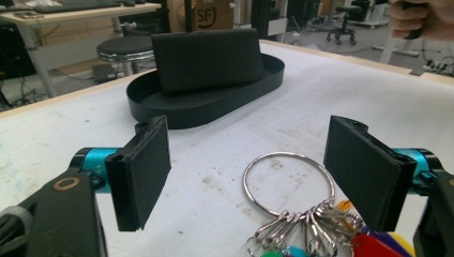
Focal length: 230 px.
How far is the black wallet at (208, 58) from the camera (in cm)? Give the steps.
Physical size ≈ 18.2 cm
Edges: (156, 64), (259, 53)
Size in the image = sqrt((259 - 156)^2 + (64 - 53)^2) = 104 px
Depth = focal length * physical size / size in the image = 230 * 18.2 / 104 = 40.2 cm
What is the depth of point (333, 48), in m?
2.867
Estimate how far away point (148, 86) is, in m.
0.387
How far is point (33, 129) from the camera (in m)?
0.306
